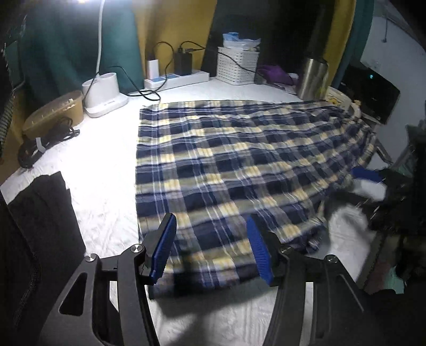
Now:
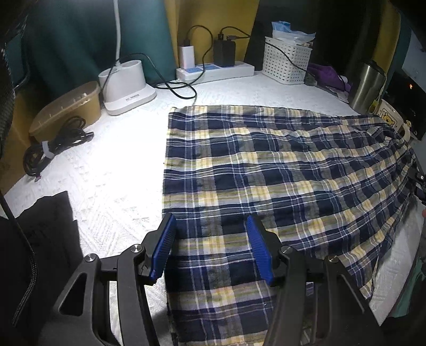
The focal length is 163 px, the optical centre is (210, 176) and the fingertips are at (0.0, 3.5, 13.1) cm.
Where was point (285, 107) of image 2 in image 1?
[229, 99]
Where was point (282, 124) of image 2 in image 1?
[226, 112]
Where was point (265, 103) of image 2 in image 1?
[216, 100]
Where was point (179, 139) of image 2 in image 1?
[147, 126]
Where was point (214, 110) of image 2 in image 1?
[173, 106]
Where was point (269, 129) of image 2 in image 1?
[215, 115]
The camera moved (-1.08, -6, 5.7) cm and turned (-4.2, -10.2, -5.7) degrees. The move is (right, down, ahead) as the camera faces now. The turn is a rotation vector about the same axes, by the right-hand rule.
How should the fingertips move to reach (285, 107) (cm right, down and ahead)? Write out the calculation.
Match in image 1: (229, 99)
Lens distortion: too large to triangulate
Depth ≈ 26.5 cm
Right of the camera ≈ 14.2 cm
Down from the camera ≈ -13.2 cm
Offset = (right, down, depth) − fingertips = (14.2, -13.2, 26.5) − (0.0, 3.5, 13.1) = (14.2, -16.7, 13.4) cm
Would closing now pinch that exact spot? no
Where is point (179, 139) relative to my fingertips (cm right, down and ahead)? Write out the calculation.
Match in image 1: (147, 126)
Lens distortion: too large to triangulate
Depth ≈ 18.5 cm
Right of the camera ≈ -3.6 cm
Down from the camera ≈ -4.4 cm
Offset = (right, down, depth) − fingertips = (-3.6, -4.4, 18.5) − (0.0, 3.5, 13.1) = (-3.6, -7.9, 5.4) cm
Would closing now pinch that exact spot? no
